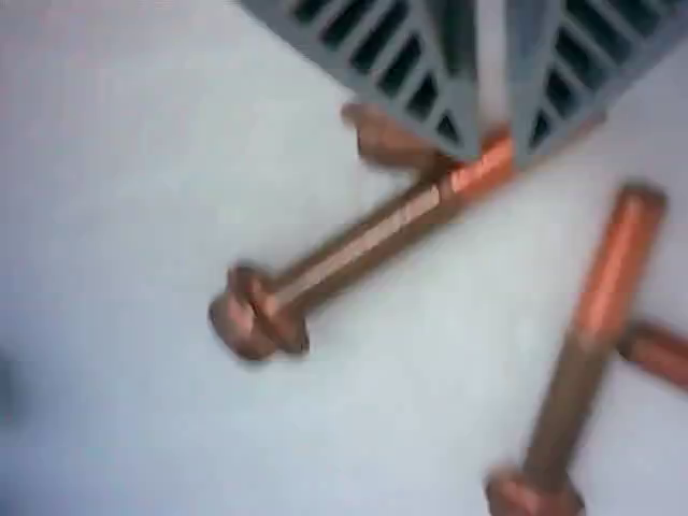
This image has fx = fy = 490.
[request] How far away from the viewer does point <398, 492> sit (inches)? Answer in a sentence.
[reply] Point <398, 492> has a depth from the camera of 6.4 in.
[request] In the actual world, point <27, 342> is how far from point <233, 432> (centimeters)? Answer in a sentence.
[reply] Point <27, 342> and point <233, 432> are 8.4 cm apart.
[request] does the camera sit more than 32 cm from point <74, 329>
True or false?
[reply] false
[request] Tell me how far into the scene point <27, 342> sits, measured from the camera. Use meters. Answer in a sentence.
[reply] Seen from the camera, point <27, 342> lies at a depth of 0.179 m.
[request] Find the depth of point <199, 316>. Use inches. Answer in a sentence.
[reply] The range from the camera to point <199, 316> is 7.3 in.
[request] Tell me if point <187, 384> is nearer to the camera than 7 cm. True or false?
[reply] false
